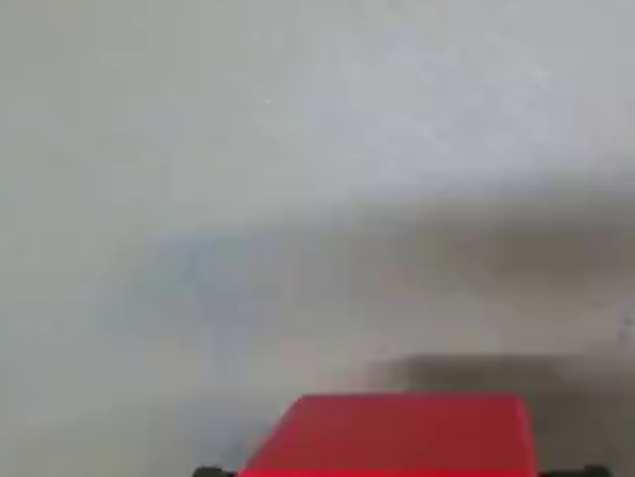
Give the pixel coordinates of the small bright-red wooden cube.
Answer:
(387,456)

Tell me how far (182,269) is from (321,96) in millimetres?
65

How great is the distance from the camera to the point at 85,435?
0.258m

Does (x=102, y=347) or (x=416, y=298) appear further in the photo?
(x=102, y=347)

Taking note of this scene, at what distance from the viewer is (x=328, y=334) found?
238mm

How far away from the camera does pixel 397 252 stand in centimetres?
23.2

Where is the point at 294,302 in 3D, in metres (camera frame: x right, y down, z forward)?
(-0.006, 0.019, 0.240)

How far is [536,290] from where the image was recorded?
223 millimetres

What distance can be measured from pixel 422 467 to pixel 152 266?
0.143 m

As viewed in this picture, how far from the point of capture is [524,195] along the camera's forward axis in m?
0.222

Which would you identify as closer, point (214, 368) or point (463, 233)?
point (463, 233)

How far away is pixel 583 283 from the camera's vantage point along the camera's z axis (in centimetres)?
22.0

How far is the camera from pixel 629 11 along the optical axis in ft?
0.693

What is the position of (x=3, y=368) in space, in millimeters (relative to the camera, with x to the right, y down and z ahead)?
(-93, 39, 263)

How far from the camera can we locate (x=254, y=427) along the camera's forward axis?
0.806 feet

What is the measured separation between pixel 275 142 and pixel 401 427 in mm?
114

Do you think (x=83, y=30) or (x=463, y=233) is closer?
(x=463, y=233)

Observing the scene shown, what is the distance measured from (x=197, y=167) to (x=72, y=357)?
0.225ft
